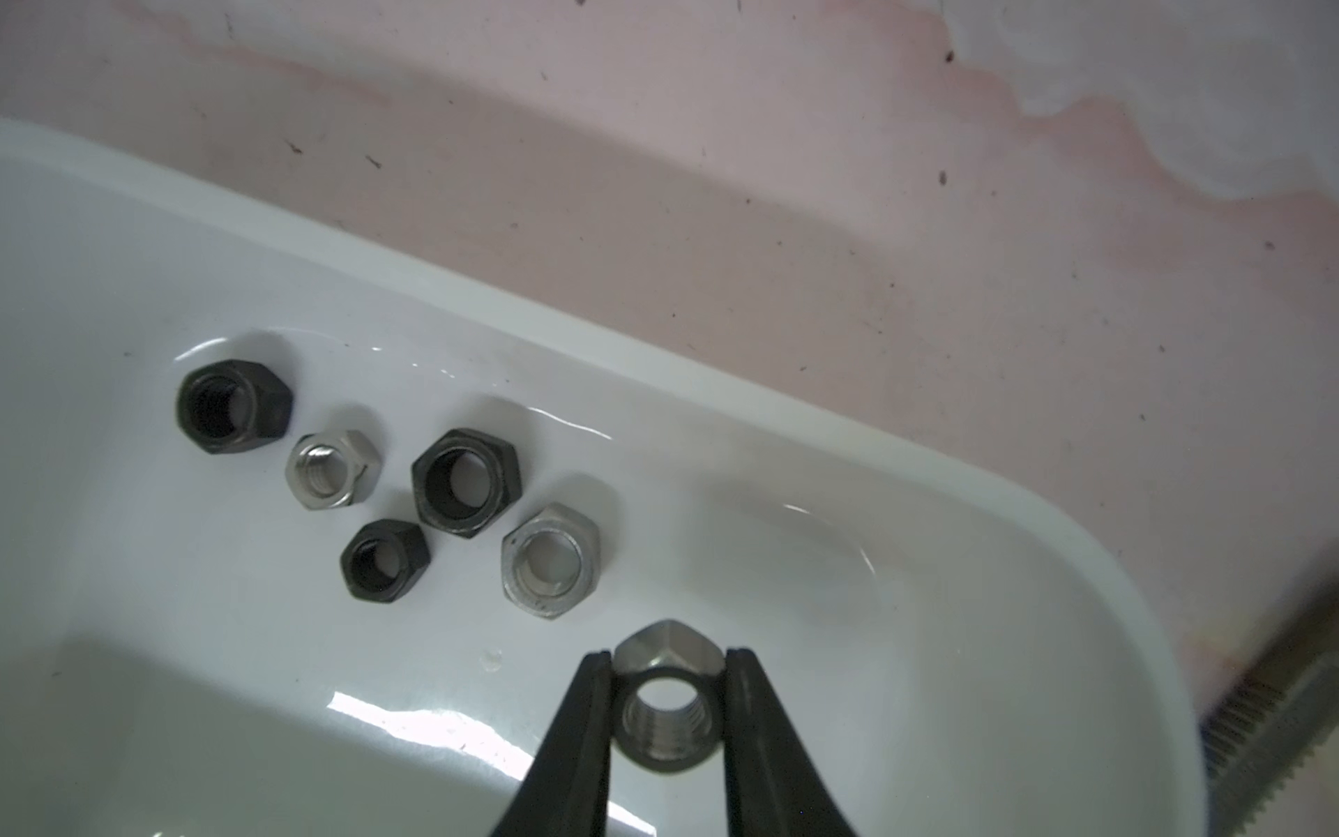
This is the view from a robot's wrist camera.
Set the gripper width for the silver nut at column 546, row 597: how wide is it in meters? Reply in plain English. To grasp the silver nut at column 546, row 597, the gripper must open about 0.024 metres.
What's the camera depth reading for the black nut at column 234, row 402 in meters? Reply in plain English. Along the camera's viewing axis, the black nut at column 234, row 402 is 0.125 metres out.
